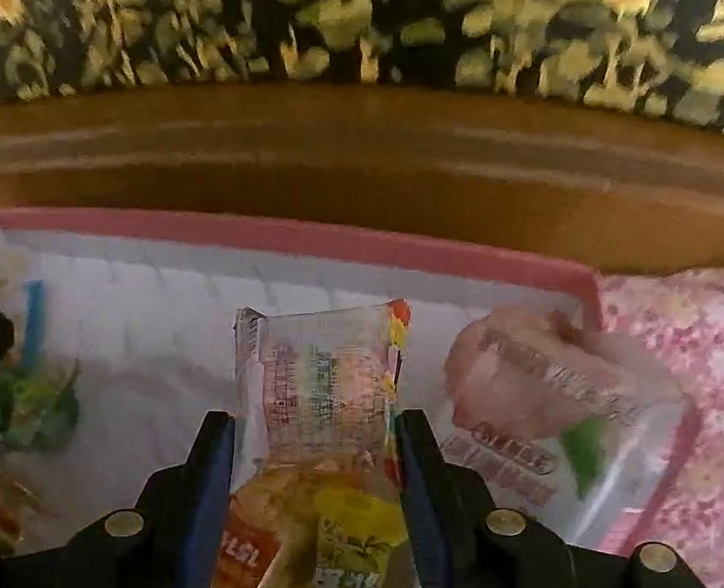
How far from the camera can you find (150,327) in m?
0.20

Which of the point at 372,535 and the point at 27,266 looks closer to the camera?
the point at 372,535

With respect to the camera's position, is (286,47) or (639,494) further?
(286,47)

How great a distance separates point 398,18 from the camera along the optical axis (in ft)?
0.56

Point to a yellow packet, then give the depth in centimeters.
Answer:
(356, 557), 13.1 centimeters

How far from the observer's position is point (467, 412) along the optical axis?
0.14 meters

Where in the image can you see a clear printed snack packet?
(322, 375)

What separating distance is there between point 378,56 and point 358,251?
75mm

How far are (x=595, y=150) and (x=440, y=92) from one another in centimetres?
6.2

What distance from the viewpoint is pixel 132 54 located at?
0.651 ft

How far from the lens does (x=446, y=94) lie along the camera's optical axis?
0.608ft

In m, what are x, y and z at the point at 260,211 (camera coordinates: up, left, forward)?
(0.032, 0.039, 0.197)

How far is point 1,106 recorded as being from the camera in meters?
0.23

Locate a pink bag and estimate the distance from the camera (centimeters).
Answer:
[554,409], 11.6 centimeters

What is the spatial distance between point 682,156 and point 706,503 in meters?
0.13

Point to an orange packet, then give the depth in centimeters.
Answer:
(251,569), 13.2 centimeters

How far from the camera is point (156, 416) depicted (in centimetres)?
18.0

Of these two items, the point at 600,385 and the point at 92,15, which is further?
the point at 92,15

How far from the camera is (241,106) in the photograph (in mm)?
195

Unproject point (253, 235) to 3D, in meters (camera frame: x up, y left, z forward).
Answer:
(0.022, 0.041, 0.191)

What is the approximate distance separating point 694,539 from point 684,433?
0.08 meters
